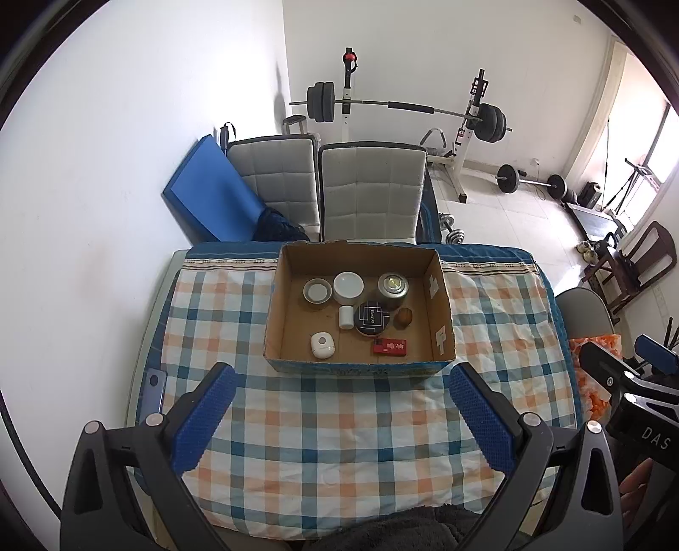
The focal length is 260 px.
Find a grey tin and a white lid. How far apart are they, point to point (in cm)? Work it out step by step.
Grey tin: at (317, 290), depth ~ 55.4 cm
White lid: at (348, 285), depth ~ 54.8 cm
Offset in the image plane ~ 6.7 cm
Depth offset = 55.4 - 54.8 = 0.6 cm
Total distance = sqrt(offset in the image plane**2 + depth offset**2) = sqrt(6.7**2 + 0.6**2) = 6.7 cm
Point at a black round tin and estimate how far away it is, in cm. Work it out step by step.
Position in the image: (372, 318)
Edges: (358, 331), (382, 306)
Size in pixels = sqrt((382 - 358)**2 + (331 - 306)**2) = 35 px
Real size ~ 7.2 cm
Depth = focal length * real size / size in pixels = 260 * 7.2 / 35 = 53.5 cm
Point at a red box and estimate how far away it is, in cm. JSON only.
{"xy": [391, 346], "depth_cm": 50.2}
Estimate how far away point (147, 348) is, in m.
0.515
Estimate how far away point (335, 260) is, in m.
0.562
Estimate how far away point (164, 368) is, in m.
0.476
